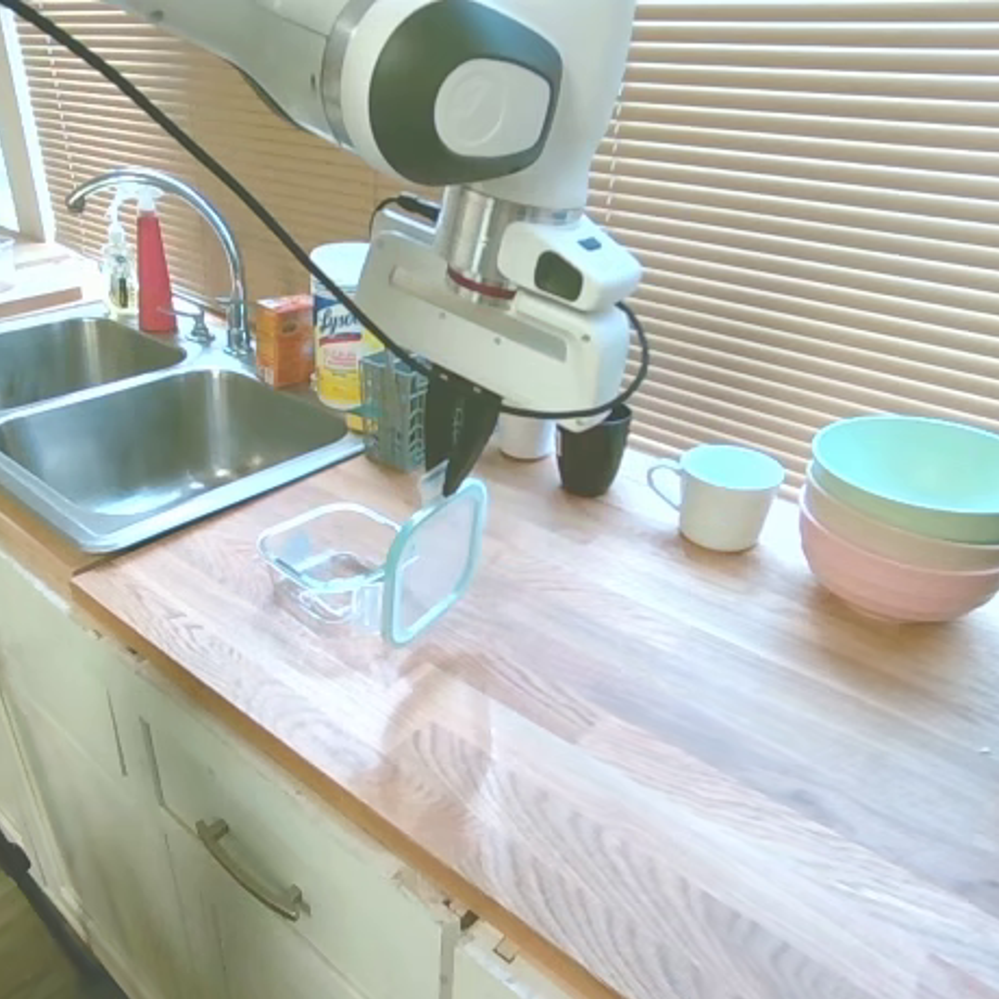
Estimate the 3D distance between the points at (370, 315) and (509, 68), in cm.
22.4
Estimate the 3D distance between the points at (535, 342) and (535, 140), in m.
0.127
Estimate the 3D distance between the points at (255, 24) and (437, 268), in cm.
17.4
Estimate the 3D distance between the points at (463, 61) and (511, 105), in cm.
3.6
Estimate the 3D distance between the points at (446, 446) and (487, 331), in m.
0.103
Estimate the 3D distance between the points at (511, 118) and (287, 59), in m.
0.128
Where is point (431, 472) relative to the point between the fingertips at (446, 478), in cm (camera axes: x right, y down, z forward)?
-1.2, -0.4, -0.8
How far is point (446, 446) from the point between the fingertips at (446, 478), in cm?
2.9
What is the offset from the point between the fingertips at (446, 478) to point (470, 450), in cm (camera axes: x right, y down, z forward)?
1.6, -1.9, -3.1
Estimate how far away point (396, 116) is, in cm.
40.2
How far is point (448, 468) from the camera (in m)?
0.619
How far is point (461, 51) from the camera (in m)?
0.389
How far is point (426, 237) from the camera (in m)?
0.557
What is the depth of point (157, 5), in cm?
41.9
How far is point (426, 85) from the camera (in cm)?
39.4
